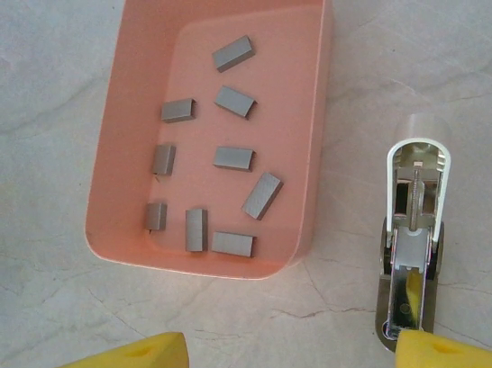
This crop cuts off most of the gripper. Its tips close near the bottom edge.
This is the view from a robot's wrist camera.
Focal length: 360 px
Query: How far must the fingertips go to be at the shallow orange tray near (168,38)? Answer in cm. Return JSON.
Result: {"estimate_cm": 24.1}
